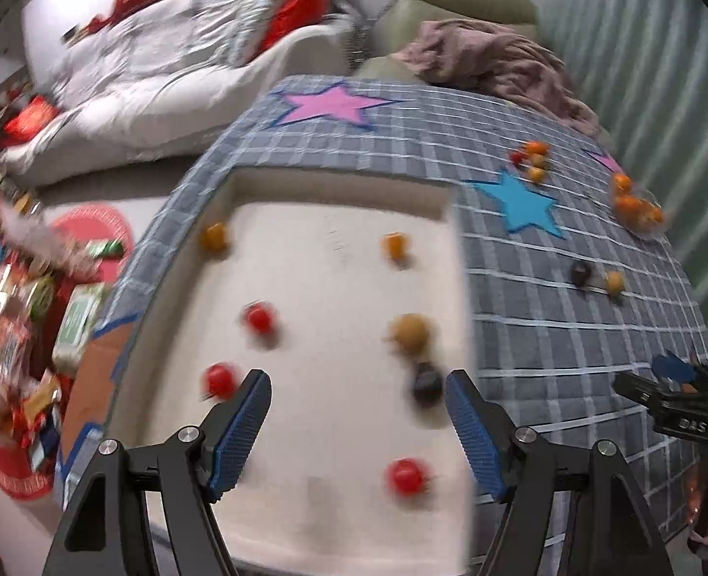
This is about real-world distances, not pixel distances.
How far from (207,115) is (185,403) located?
1077mm

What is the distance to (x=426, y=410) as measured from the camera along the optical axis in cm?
16.9

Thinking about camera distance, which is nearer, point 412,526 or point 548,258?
point 412,526

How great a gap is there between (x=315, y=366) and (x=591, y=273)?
0.873 ft

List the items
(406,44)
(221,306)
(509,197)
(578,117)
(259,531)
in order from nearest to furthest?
1. (259,531)
2. (221,306)
3. (509,197)
4. (578,117)
5. (406,44)

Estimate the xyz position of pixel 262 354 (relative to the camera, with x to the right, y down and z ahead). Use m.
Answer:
(-0.060, 0.043, 0.185)

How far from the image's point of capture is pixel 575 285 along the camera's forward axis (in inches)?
9.23

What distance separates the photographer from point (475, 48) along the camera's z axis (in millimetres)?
660

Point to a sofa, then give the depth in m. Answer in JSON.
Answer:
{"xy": [159, 74], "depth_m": 1.069}

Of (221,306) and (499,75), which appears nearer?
(221,306)

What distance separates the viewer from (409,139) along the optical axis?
0.36 metres

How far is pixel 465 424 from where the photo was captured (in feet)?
0.29

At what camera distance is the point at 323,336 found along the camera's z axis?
0.20 metres

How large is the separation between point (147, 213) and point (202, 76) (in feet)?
2.03

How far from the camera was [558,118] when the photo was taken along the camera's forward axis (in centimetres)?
68.9

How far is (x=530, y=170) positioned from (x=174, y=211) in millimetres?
434

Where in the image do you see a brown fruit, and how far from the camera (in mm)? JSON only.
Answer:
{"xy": [411, 329], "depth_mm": 178}

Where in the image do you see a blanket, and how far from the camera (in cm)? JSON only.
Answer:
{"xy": [495, 69], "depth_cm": 71.4}

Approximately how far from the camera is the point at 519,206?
11.62 inches

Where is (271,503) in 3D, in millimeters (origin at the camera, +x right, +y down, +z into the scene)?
(-47, 120, 133)

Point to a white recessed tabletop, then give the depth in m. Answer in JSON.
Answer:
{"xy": [334, 283], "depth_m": 0.220}

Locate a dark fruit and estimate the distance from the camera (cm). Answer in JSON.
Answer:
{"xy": [426, 385], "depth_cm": 15.8}
